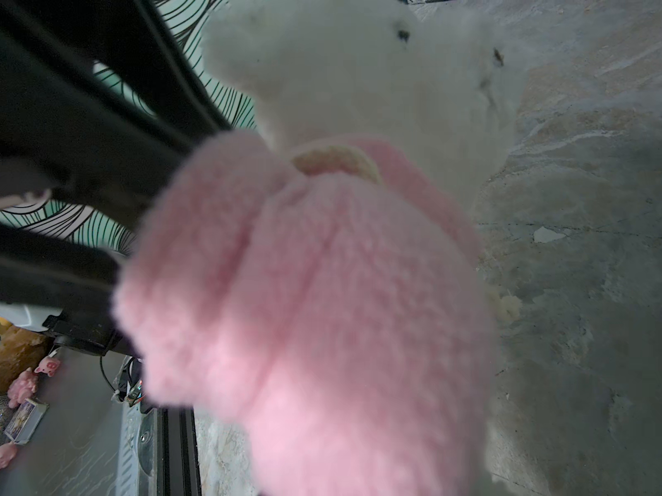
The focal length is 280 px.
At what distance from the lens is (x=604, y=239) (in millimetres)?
208

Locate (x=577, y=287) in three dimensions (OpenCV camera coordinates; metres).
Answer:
(0.182, 0.027, 0.203)

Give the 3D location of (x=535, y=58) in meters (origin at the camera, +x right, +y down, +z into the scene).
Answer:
(0.250, -0.218, 0.333)

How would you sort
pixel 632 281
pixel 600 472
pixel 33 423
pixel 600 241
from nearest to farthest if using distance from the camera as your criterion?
pixel 600 472 < pixel 632 281 < pixel 600 241 < pixel 33 423

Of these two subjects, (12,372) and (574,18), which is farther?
(12,372)

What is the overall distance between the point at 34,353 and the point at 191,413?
60.6 centimetres

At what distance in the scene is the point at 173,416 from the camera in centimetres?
36.1

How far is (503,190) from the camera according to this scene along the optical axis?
272 millimetres

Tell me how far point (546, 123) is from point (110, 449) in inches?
25.98

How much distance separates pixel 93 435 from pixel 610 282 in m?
0.654

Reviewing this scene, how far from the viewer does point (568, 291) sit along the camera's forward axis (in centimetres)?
20.5

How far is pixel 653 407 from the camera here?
0.157 meters

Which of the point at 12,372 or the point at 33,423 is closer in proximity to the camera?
the point at 33,423

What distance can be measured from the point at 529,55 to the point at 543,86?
0.065 m

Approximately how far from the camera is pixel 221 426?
316mm

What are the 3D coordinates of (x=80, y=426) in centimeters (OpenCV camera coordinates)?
(-40.8, 27.1, 46.6)

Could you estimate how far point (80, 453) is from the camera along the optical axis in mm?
429

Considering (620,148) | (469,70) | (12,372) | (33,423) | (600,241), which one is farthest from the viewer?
(12,372)

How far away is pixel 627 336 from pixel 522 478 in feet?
0.356

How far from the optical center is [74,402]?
51.6 centimetres

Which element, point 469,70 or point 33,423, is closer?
point 469,70

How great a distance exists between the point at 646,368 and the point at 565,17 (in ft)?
1.295

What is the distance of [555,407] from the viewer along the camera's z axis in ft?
0.588
